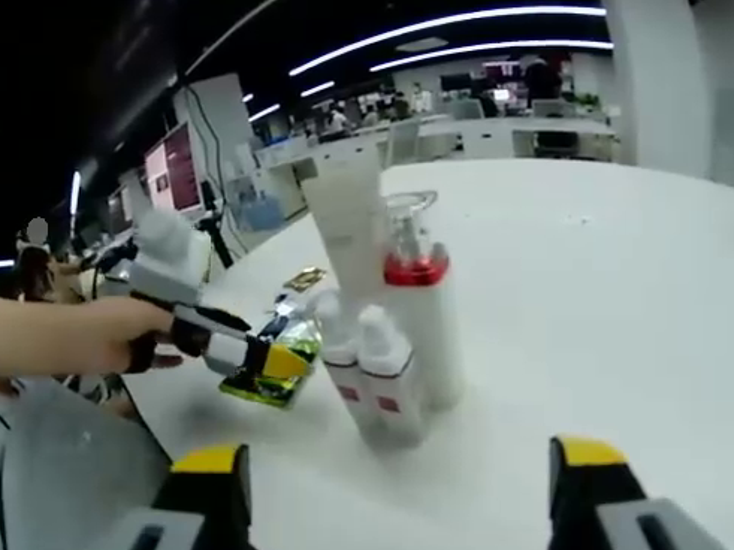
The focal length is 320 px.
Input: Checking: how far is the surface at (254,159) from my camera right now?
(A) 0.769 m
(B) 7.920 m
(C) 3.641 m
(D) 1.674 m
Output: (C) 3.641 m
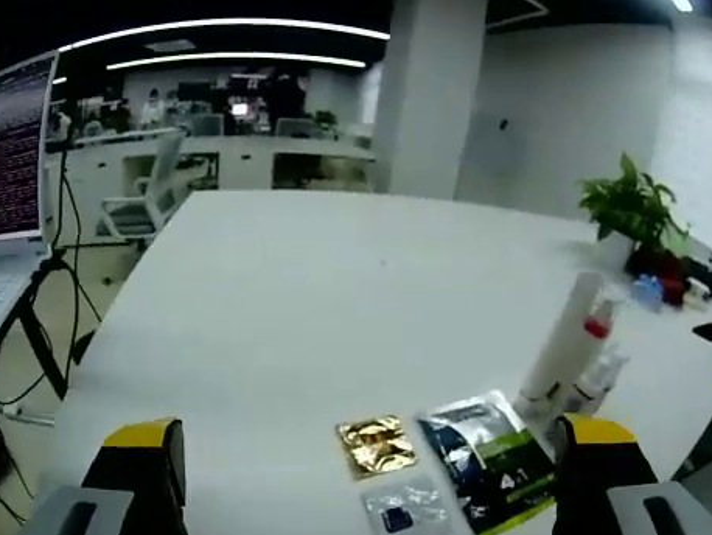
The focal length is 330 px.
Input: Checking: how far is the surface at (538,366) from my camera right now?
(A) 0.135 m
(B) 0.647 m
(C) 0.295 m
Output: (C) 0.295 m
